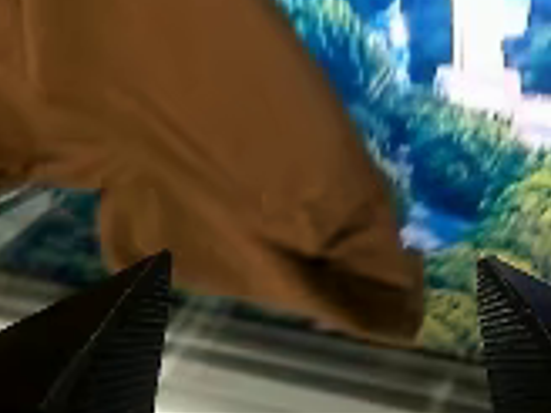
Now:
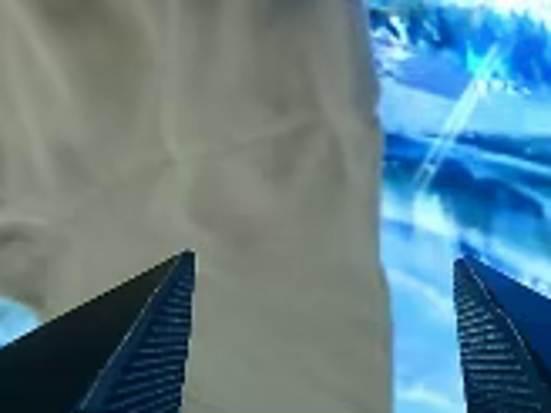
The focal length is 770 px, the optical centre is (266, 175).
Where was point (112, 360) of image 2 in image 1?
on the gripper
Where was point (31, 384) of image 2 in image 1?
on the gripper
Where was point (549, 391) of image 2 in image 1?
on the gripper
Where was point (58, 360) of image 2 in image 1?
on the gripper
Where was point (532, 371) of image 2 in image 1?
on the gripper
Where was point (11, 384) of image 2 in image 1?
on the gripper
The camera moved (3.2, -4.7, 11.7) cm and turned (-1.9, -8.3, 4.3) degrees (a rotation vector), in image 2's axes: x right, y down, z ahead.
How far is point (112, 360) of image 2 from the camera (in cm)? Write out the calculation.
Match in image 1: it moves with the camera, so can't triangulate
Estimated depth ≈ 13.0 cm
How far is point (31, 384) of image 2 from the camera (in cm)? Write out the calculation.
Match in image 1: it moves with the camera, so can't triangulate
Estimated depth ≈ 11.0 cm
